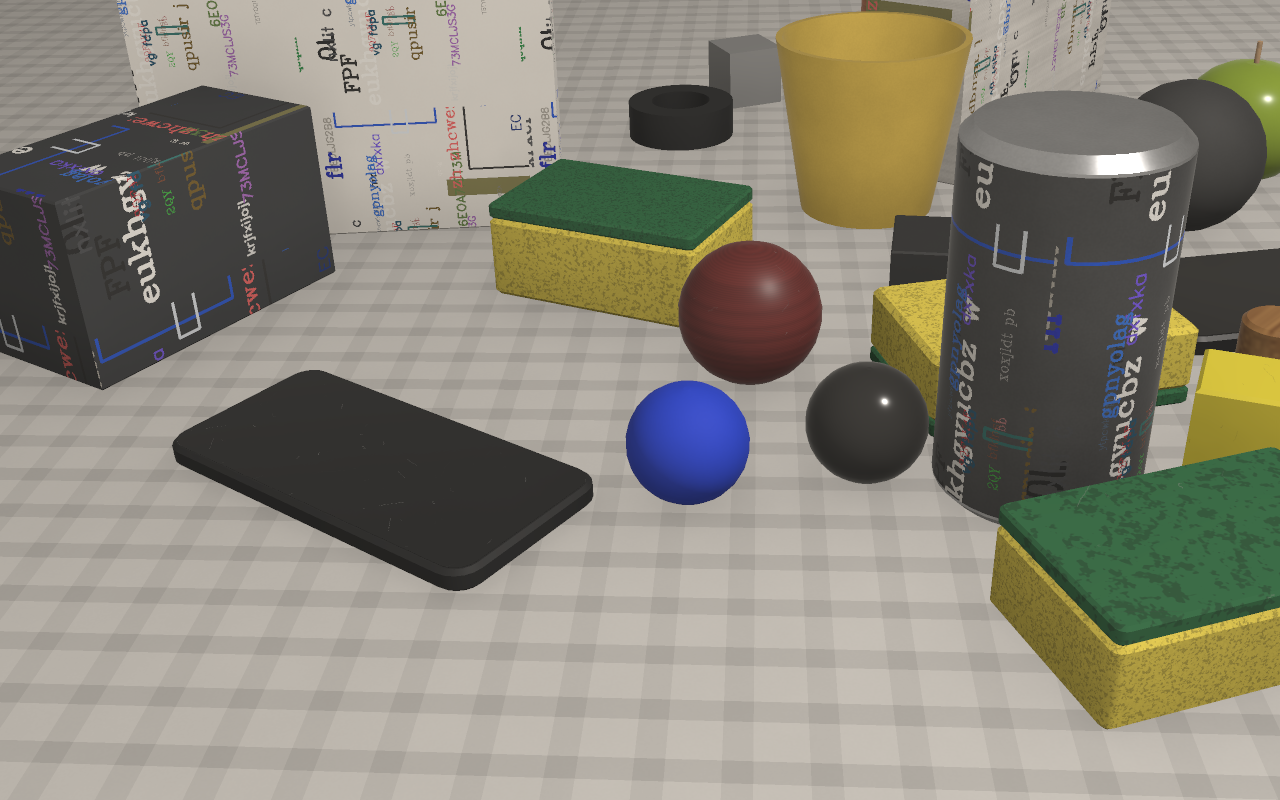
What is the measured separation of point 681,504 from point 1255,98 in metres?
0.381

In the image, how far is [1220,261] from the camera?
0.585 m

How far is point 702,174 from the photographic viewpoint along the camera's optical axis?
0.720m

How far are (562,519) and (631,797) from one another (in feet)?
0.392

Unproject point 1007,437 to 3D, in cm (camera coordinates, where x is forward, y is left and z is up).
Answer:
(41.8, -11.0, -1.1)

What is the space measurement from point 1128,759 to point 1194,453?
141 mm

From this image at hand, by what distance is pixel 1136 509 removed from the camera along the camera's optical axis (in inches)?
15.09

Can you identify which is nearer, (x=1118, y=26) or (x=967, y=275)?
(x=967, y=275)

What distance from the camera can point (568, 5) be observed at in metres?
1.043

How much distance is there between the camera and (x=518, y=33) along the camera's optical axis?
2.043 ft

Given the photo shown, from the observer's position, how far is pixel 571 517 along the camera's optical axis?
45.0 centimetres

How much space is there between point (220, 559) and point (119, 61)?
624 millimetres

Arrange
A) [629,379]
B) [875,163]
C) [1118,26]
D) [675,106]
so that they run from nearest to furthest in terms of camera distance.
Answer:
1. [629,379]
2. [875,163]
3. [675,106]
4. [1118,26]

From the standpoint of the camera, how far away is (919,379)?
48.7 cm

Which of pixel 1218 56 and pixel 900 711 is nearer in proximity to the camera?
pixel 900 711

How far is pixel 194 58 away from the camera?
0.622 metres

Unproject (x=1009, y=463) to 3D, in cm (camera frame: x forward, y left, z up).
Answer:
(42.2, -11.1, -1.9)
